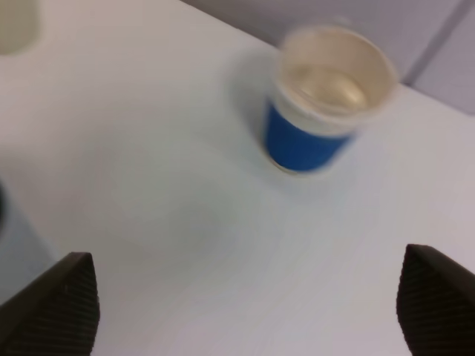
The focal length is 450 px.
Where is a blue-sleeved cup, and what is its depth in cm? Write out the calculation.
Pixel: (334, 78)
Edges: (315, 169), (347, 29)
Size in the image = sqrt((347 - 315)^2 + (169 - 29)^2) = 144 px
Actual size ≈ 9.2 cm
Depth = focal length * actual size / size in the image = 450 * 9.2 / 144 = 28.8 cm
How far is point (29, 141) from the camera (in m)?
0.314
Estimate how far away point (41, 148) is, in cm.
31.2
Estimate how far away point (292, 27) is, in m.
0.395
